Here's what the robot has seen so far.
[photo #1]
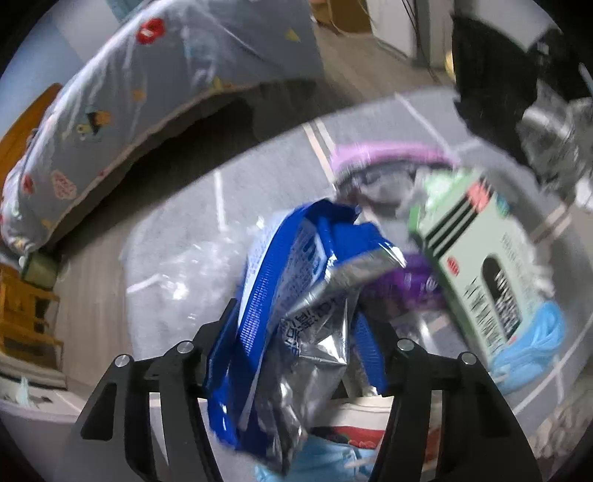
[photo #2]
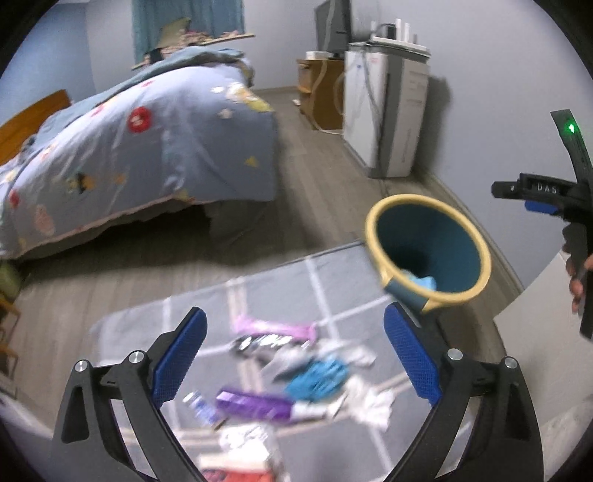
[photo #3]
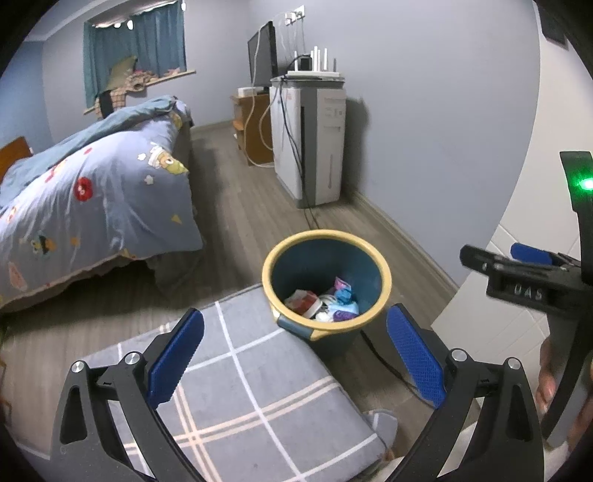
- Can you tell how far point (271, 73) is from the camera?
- 1062 mm.
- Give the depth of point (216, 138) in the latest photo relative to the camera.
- 2224 mm.
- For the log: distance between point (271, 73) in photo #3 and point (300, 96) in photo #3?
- 547 mm.
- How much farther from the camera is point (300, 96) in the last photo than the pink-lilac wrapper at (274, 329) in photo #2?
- 483 mm.
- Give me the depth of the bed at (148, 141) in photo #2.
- 456 mm.
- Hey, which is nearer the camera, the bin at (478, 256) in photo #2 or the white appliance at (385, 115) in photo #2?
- The bin.
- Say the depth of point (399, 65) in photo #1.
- 660 mm.
